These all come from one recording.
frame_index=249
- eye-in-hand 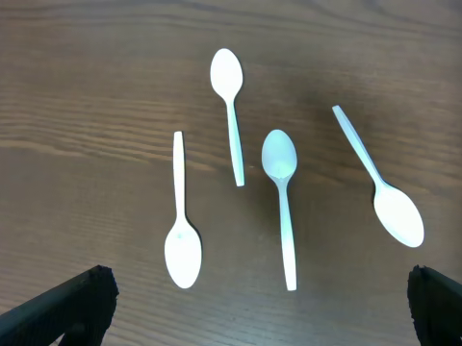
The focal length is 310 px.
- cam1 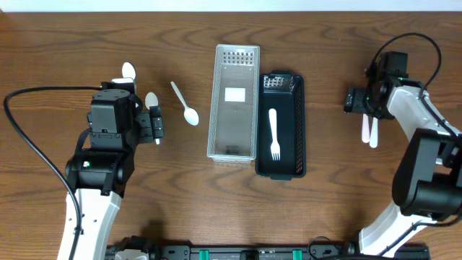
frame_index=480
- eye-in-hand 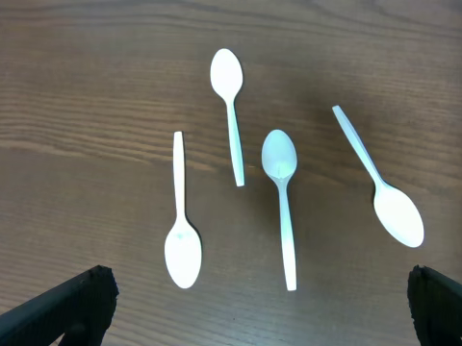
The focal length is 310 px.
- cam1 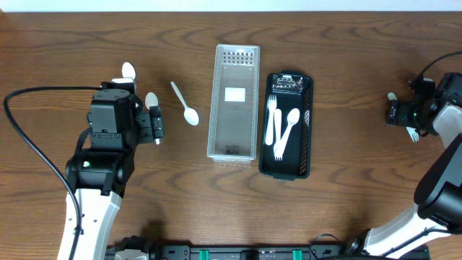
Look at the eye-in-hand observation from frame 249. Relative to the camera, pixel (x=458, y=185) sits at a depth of 29.3 centimetres.
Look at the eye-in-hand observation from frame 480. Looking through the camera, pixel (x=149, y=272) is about 32.2 centimetres away.
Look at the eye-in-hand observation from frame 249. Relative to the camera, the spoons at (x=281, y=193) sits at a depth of 32.1 centimetres.
